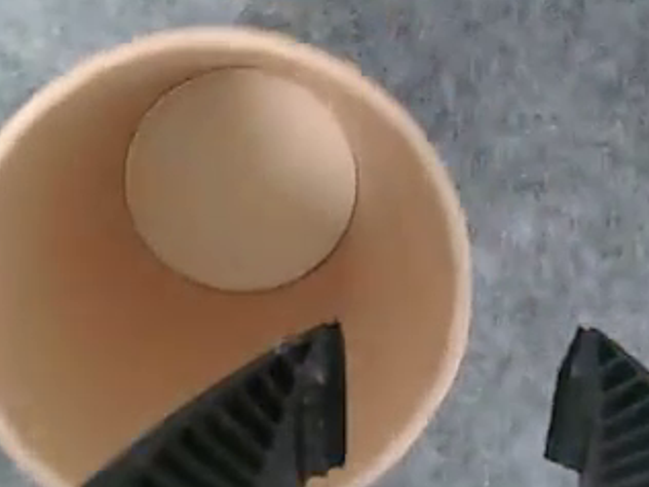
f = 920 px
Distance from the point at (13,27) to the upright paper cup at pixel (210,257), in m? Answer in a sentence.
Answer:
The real-world distance between the upright paper cup at pixel (210,257) and the point at (13,27) is approximately 0.068m.
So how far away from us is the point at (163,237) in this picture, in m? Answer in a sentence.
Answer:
The point at (163,237) has a depth from the camera of 0.224m.
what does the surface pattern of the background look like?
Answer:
It's a mottled grey with lighter and darker speckles.
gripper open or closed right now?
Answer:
Open
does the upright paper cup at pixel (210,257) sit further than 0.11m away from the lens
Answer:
yep
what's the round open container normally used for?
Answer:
Holding drinks or food
